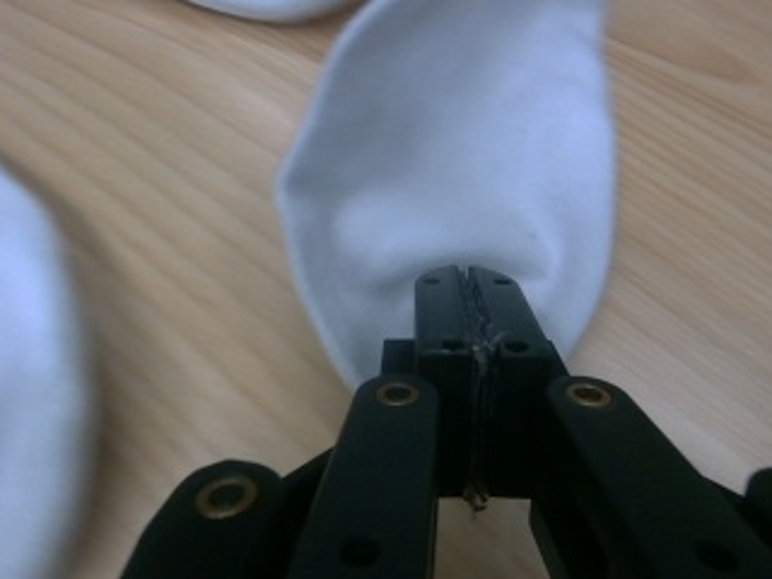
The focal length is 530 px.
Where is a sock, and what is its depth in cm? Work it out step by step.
Location: (447, 167)
Edge pixels: (278, 193), (611, 193)
Span in pixels = 611 - 278 = 333 px
True span ≈ 7.4 cm
Depth = focal length * true span / span in pixels = 530 * 7.4 / 333 = 11.8 cm
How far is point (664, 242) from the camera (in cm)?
12.7
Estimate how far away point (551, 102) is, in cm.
12.2
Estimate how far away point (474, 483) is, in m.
0.079
